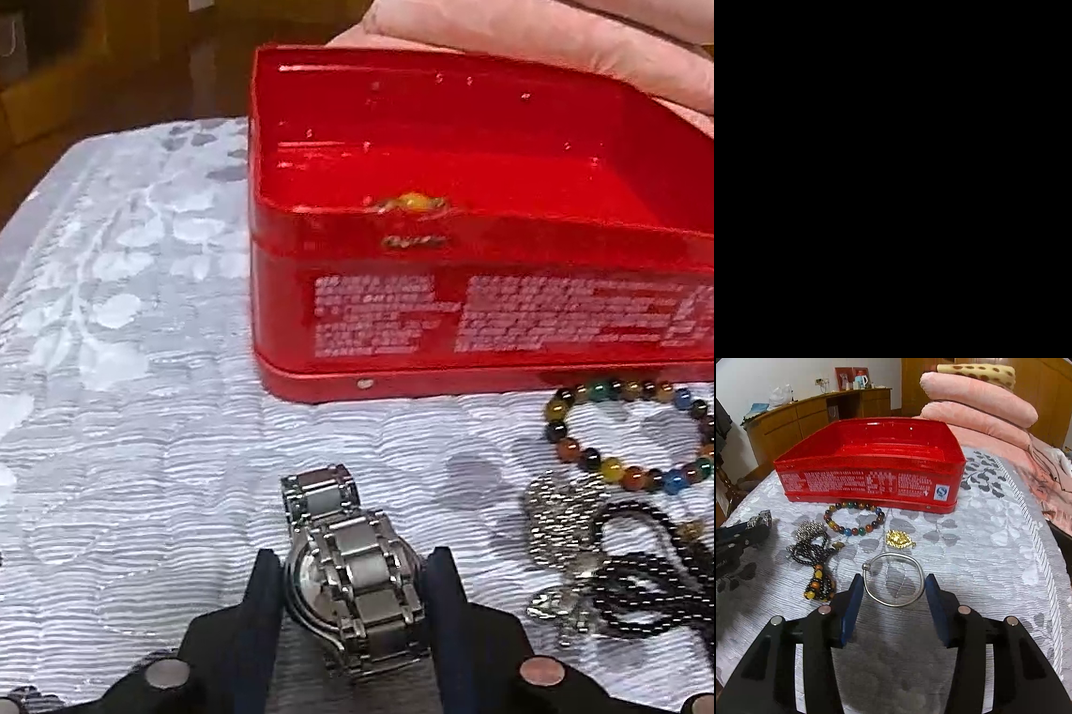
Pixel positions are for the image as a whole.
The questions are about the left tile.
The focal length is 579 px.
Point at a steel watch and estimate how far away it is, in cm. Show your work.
Pixel: (353, 584)
Edge pixels: (285, 576), (420, 567)
Apparent size = √((420 - 285)² + (576 - 567)²) = 135 px
Physical size ≈ 2.7 cm
Distance = focal length × physical size / apparent size = 579 × 2.7 / 135 = 11.6 cm
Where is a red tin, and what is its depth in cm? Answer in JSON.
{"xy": [540, 302], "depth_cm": 16.7}
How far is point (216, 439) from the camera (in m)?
0.173
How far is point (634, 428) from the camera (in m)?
0.189
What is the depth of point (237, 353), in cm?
20.0
